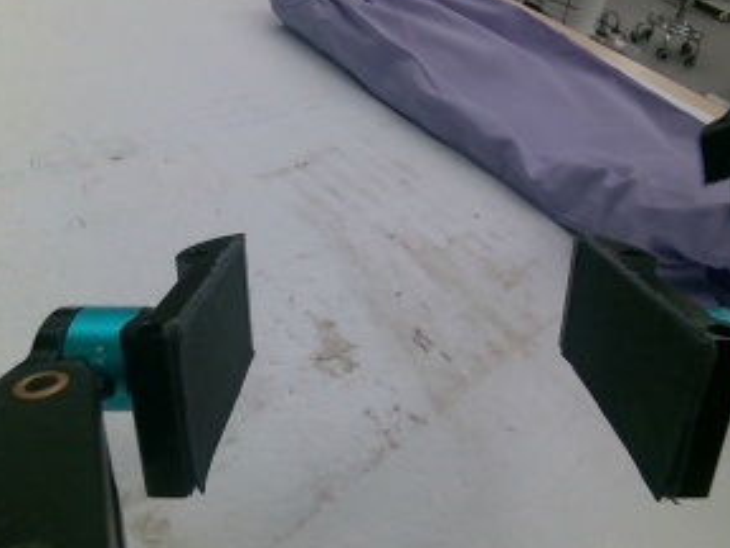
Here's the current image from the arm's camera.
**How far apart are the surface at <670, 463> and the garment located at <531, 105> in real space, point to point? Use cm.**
27.9 centimetres

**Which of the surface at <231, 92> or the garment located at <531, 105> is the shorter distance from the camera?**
The surface at <231, 92>

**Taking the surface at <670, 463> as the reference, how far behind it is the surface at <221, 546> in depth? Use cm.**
4.4 centimetres

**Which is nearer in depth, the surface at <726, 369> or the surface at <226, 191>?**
The surface at <726, 369>

